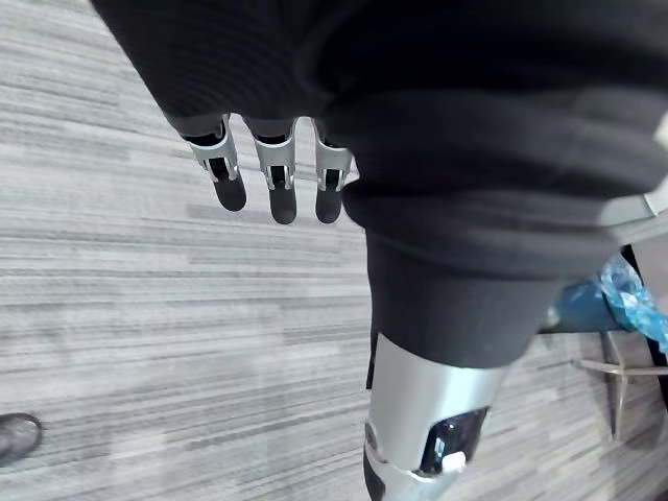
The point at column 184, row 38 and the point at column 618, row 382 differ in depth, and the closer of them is the point at column 184, row 38.
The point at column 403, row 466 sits 83 mm from the camera.
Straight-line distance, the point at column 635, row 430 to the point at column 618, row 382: 195 mm.
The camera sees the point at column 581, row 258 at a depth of 64 mm.
